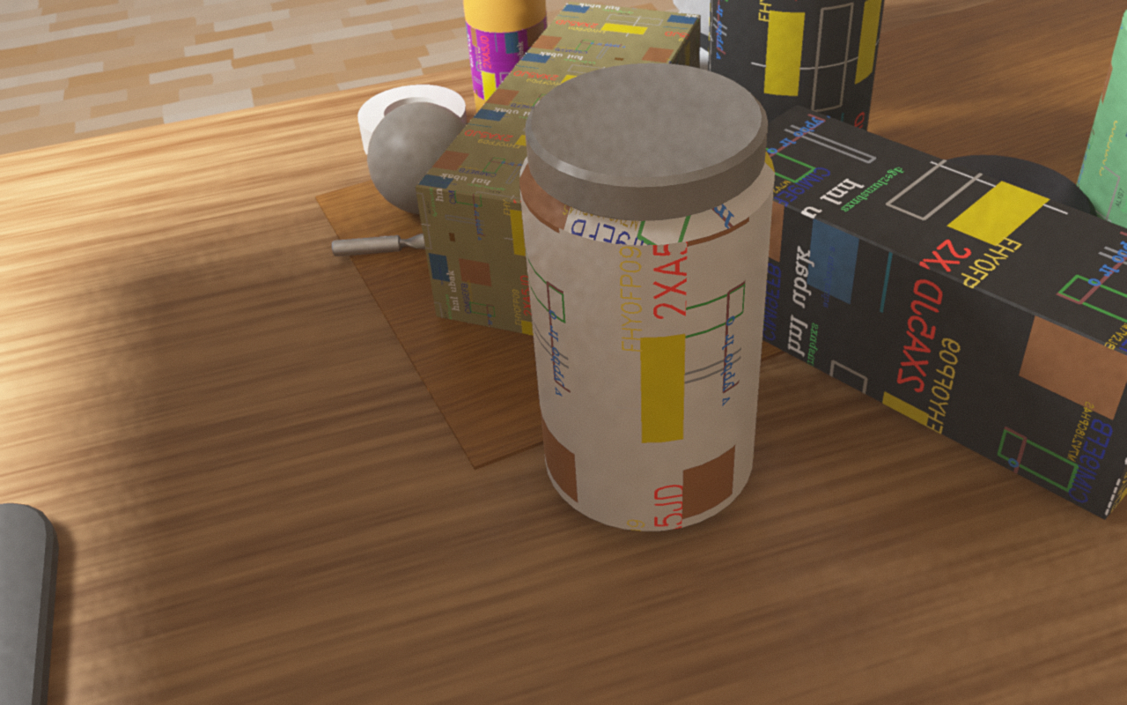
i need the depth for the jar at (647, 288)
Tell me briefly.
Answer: The distance between the lens and the jar at (647, 288) is 345 mm.
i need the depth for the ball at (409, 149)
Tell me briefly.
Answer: The distance between the lens and the ball at (409, 149) is 556 mm.
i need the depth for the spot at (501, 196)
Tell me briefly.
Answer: The distance between the lens and the spot at (501, 196) is 473 mm.
